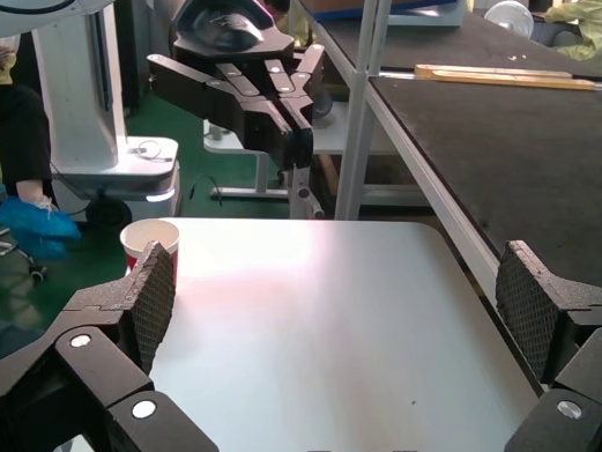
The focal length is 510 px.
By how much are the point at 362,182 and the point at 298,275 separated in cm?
55.6

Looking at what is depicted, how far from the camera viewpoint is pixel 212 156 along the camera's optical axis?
318.8cm

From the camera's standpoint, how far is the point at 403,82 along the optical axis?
3.736 feet

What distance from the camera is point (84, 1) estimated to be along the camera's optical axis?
49.8 centimetres

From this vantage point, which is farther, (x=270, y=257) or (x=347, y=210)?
(x=347, y=210)

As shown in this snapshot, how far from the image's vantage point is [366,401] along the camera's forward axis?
619 millimetres

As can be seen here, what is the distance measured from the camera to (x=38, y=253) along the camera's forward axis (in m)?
1.97

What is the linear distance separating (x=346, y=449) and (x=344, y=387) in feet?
0.29

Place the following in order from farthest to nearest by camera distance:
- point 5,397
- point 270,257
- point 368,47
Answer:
point 368,47 → point 270,257 → point 5,397

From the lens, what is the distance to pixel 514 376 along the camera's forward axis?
2.193 feet

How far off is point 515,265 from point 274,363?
1.841 ft

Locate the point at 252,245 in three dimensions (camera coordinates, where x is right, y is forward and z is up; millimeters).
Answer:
(-87, 902, -35)

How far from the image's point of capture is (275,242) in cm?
91.5

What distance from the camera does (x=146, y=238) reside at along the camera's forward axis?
0.76 meters

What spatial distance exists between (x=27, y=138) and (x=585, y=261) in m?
1.80

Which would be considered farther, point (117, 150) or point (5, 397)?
point (117, 150)

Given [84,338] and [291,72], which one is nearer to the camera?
[84,338]

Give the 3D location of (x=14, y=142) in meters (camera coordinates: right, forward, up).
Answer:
(-1.002, 1.748, 0.291)

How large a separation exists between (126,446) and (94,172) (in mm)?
2449

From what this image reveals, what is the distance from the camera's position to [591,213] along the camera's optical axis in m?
0.66

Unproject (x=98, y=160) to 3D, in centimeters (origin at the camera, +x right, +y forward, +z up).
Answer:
(-93.8, 232.6, 30.6)

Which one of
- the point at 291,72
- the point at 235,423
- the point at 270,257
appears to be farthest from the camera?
the point at 270,257
